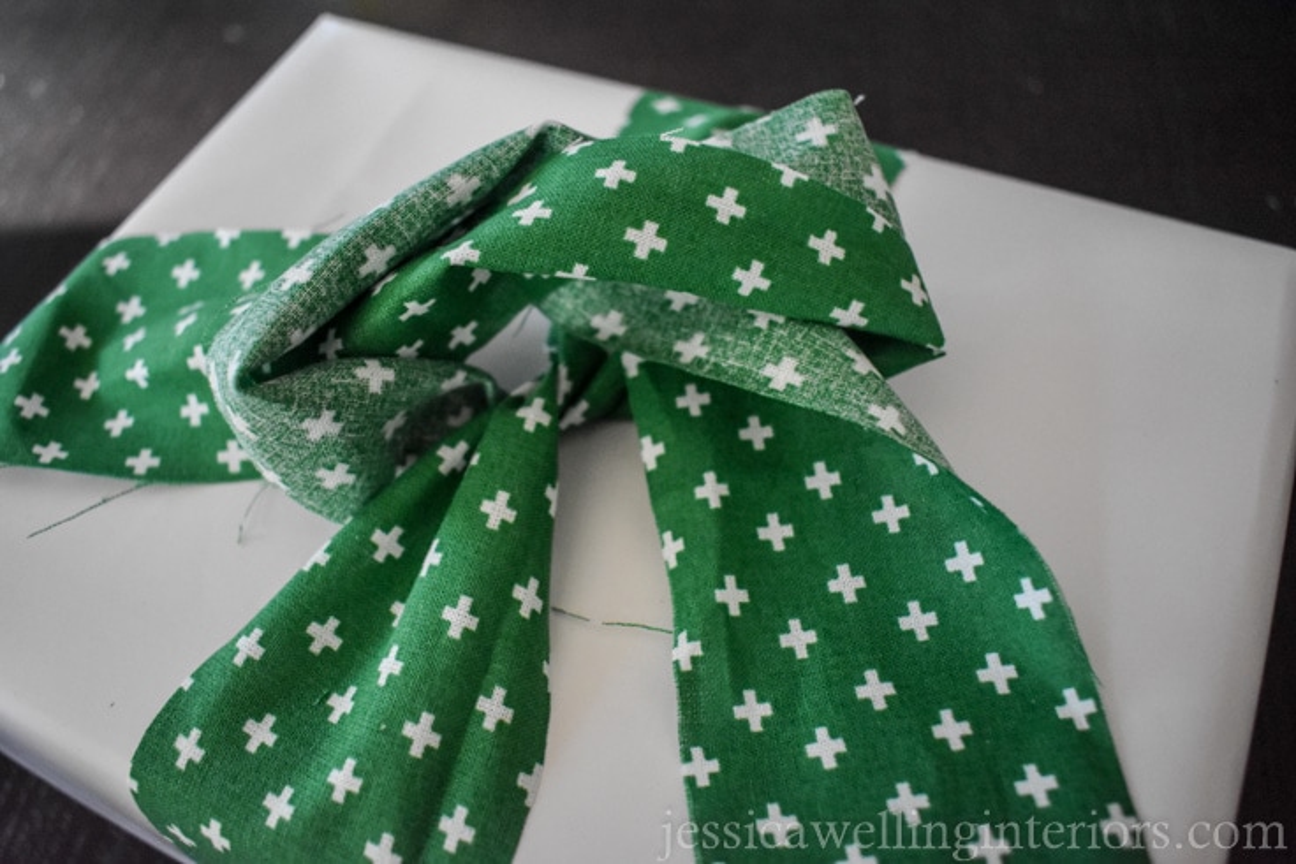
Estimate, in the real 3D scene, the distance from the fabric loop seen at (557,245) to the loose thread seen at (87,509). 12.9 cm
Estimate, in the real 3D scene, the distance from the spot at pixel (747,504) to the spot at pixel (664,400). 3.1 cm
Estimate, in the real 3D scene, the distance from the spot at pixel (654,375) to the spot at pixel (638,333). 1.1 cm
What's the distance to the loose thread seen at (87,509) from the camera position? 36.3 cm
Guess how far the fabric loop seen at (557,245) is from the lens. 32.0 cm
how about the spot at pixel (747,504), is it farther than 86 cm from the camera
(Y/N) N
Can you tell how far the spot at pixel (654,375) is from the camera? 36.0 cm
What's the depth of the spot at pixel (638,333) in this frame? 35.4 cm
